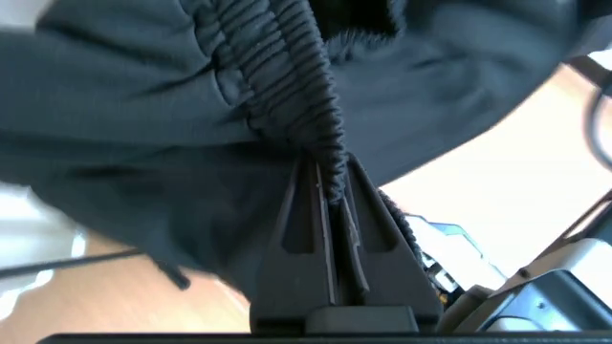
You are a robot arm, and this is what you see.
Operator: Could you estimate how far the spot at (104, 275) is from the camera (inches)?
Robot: Roughly 48.4 inches.
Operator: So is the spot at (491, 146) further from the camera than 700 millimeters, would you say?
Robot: yes
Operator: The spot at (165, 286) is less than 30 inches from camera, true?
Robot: no
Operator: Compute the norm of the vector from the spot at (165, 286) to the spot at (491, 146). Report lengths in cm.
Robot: It comes to 141.1 centimeters.
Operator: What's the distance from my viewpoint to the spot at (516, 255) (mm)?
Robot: The camera is 1159 millimeters from the spot at (516, 255).
